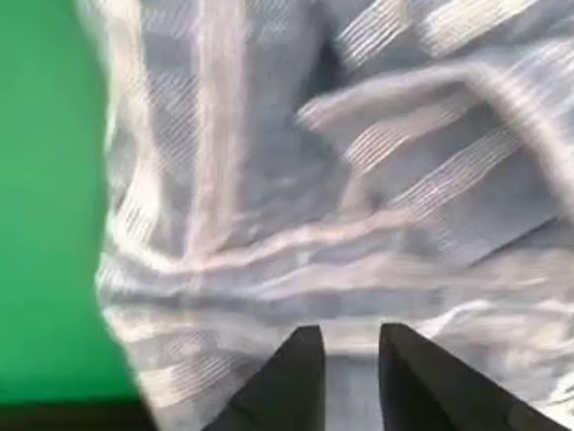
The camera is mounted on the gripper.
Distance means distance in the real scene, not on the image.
Point [39, 229] lies at a distance from point [281, 164] of about 6.0 cm.
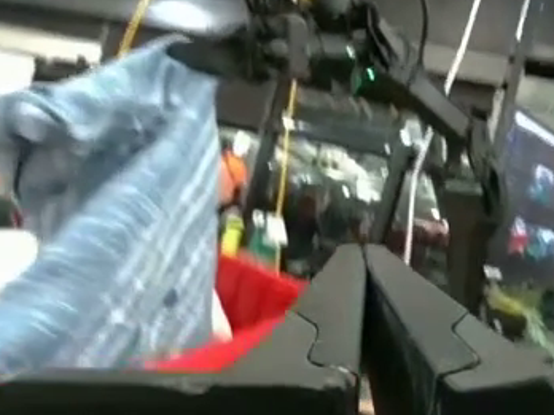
Point [516, 150] lies at a distance from point [460, 170] of about 49.6 cm.
